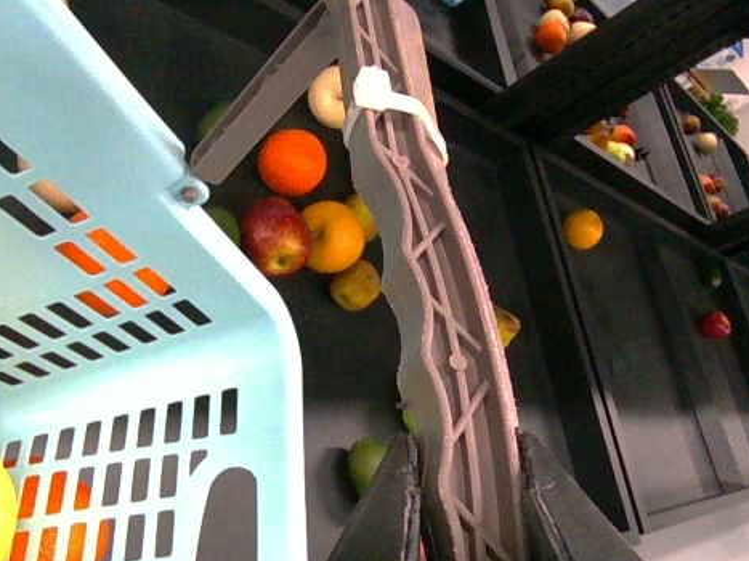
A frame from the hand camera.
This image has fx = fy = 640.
Check whether the width of the orange at [291, 159] is under 0.18 m.
=> yep
The orange at [291, 159] — depth, in m? Answer in a sentence.
=> It's 0.716 m away.
